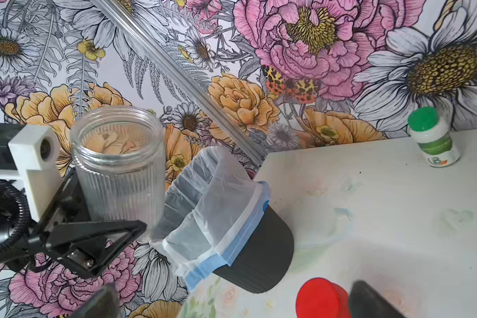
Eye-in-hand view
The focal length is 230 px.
**Question:** Trimming the picture from its left side, which would disappear sooner: the green cap at <423, 119> or the red-lidded jar?
**Answer:** The red-lidded jar.

**Question:** Sweeping the red-lidded jar away from the green cap at <423, 119> means moving it which way in the image, left or right?
**Answer:** Left.

